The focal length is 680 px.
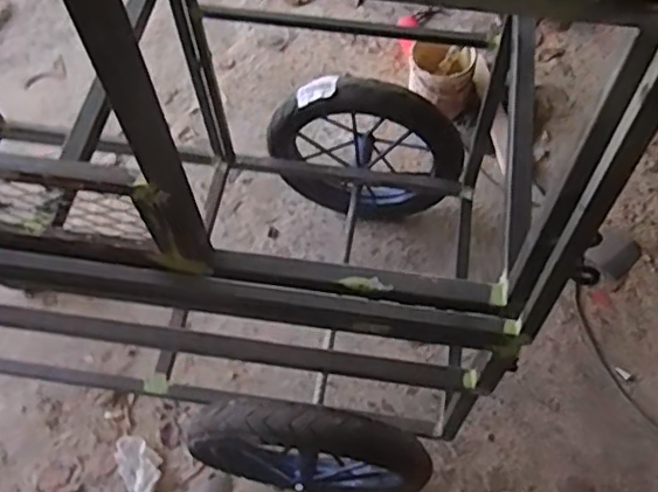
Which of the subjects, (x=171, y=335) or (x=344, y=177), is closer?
(x=171, y=335)

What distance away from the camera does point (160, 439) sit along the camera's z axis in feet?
5.294

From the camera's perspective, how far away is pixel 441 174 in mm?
1621

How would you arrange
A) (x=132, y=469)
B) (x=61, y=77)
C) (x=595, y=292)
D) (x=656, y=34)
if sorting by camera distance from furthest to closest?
(x=61, y=77) → (x=595, y=292) → (x=132, y=469) → (x=656, y=34)

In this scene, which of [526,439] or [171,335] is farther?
[526,439]

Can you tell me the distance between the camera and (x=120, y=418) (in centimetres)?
163.7

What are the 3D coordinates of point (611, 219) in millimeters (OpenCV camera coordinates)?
(796, -76, 1877)

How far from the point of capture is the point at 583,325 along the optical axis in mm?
1727

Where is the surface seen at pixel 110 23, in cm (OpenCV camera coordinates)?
(-15.3, -15.6, 48.1)

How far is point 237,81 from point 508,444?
1.396 m

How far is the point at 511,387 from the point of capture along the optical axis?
1.647 m

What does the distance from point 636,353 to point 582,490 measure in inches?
15.05

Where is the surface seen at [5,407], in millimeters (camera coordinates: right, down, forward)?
(-789, 394, 1670)

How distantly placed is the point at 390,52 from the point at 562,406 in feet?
4.056

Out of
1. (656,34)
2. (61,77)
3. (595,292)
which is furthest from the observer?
(61,77)

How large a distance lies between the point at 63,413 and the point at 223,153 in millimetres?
739

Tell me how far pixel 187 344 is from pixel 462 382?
1.314ft

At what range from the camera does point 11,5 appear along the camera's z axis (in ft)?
7.939

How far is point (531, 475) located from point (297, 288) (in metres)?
1.015

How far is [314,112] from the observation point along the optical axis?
154.2 centimetres

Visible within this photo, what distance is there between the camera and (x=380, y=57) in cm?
223.2

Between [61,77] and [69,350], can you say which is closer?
[69,350]

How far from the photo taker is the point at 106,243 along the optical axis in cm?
78.6
